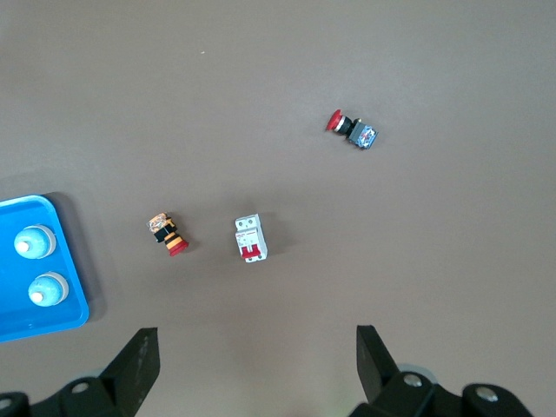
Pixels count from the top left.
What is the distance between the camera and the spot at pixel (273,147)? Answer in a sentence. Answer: Judging by eye, the spot at pixel (273,147) is 590mm from the camera.
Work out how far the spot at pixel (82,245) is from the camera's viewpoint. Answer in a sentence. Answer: The distance between the lens and the spot at pixel (82,245) is 641mm.
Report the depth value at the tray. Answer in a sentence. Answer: The tray lies at roughly 671mm from the camera.
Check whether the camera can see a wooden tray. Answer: no
